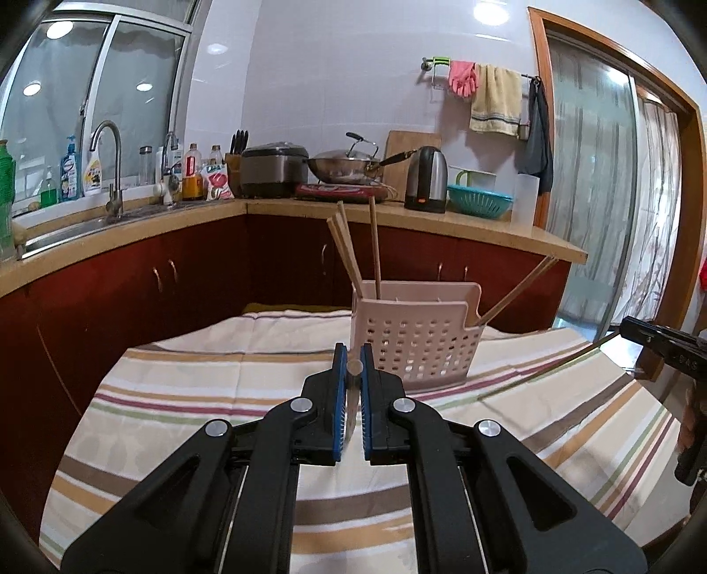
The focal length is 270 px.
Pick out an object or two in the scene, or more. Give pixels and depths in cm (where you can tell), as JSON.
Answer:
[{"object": "glass door", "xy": [588, 199]}, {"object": "sink tap", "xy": [115, 198]}, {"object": "wooden chopstick", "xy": [354, 369]}, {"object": "striped tablecloth", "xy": [186, 380], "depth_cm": 32.9}, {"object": "pink perforated utensil holder", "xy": [416, 345], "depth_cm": 32.6}]

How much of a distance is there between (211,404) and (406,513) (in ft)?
0.884

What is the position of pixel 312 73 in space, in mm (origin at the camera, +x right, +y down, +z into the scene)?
(-231, -1169, 1155)

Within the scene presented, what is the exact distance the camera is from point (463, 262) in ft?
2.359

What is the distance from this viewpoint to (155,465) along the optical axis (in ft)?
0.622

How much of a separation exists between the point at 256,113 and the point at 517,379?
1.761m

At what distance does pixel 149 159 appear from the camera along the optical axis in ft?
3.018

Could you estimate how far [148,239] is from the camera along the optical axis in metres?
0.538

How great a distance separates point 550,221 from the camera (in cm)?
122.5

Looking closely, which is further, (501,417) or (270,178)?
(270,178)

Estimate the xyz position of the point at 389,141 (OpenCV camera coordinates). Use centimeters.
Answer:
(16.5, -67.9, 115.6)

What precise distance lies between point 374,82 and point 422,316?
1.309 metres

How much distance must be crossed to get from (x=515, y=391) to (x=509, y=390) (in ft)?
0.037

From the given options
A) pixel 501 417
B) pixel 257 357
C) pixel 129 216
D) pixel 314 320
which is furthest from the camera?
pixel 129 216

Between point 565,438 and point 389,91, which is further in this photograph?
point 389,91

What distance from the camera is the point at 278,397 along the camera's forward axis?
33.2cm

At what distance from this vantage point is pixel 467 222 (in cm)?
73.7

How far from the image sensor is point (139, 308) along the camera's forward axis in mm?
534
